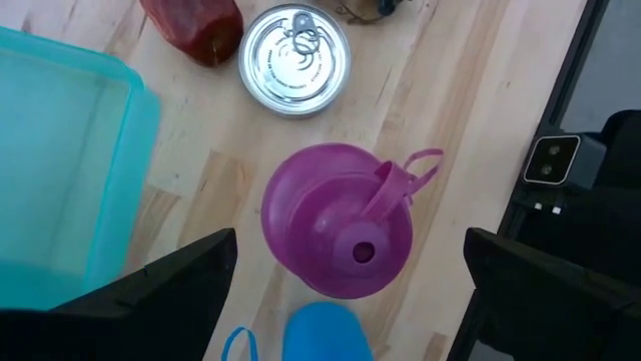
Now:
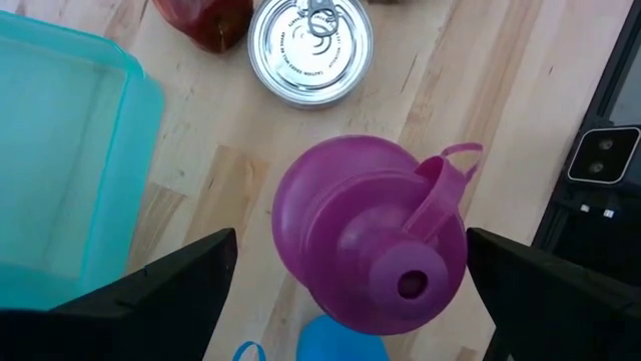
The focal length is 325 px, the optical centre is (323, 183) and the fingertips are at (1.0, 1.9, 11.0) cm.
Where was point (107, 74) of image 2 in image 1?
[109, 86]
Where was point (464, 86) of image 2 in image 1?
[432, 98]
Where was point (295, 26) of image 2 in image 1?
[282, 45]
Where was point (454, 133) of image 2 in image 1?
[424, 140]
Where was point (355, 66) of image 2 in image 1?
[334, 80]
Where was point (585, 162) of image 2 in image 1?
[537, 166]
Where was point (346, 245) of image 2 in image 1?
[318, 229]
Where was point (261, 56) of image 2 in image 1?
[251, 71]
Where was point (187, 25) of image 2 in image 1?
[184, 44]
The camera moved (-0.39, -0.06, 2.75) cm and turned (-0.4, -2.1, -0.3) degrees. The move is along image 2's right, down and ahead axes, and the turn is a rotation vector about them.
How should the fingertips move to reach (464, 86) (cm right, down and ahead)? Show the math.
Match in image 1: (432, 98)
Lens distortion: small
Without the rotation = (432, 98) rotated by (0.4, 2.1, 0.3) degrees = (446, 95)
Shift in x = 446 − 464 = -18 px
Pixels from centre = 446 − 323 = 123 px
Depth = (focal length × move right − pixels from centre × move ahead) ÷ shift = (325 × (-0.39) − 123 × 2.75) ÷ (-18) = (-126.75 − 338.25) ÷ (-18) = -465 ÷ (-18) = 25.8 cm
Right of the camera = (x − centre x) × depth ÷ focal length = (464 − 323) × 25.8 ÷ 325 = 11.2 cm
Down from the camera = (y − centre y) × depth ÷ focal length = (86 − 183) × 25.8 ÷ 325 = -7.7 cm
Offset = (right, down, depth) − fingertips = (11.2, -7.7, 25.8) − (1.0, 1.9, 11.0) = (10.2, -9.6, 14.8) cm
Between the fingers? no
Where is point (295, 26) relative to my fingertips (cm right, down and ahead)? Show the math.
Match in image 1: (282, 45)
Lens distortion: small
Without the rotation = (282, 45) rotated by (0.4, 2.1, 0.3) degrees = (295, 43)
Shift in y = 43 − 26 = 17 px
Pixels from centre = 43 − 183 = -140 px
Depth = (focal length × move down − pixels from centre × move ahead) ÷ shift = (325 × (-0.06) − (-140) × 2.75) ÷ 17 = (-19.5 − (-385)) ÷ 17 = 365.5 ÷ 17 = 21.5 cm
Right of the camera = (x − centre x) × depth ÷ focal length = (295 − 323) × 21.5 ÷ 325 = -1.9 cm
Down from the camera = (y − centre y) × depth ÷ focal length = (26 − 183) × 21.5 ÷ 325 = -10.4 cm
Offset = (right, down, depth) − fingertips = (-1.9, -10.4, 21.5) − (1.0, 1.9, 11.0) = (-2.9, -12.3, 10.5) cm
Between the fingers? no
